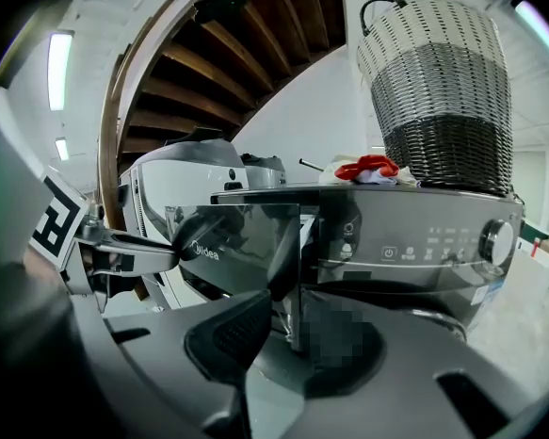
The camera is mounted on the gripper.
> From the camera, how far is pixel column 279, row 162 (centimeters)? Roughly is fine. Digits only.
128
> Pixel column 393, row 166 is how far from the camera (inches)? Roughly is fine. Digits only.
6
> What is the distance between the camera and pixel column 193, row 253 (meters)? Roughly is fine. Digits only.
0.15
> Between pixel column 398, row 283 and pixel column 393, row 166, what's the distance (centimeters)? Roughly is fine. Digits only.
16
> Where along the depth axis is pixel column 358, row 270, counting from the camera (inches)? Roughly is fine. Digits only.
6
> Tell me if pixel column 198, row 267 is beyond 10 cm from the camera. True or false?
true
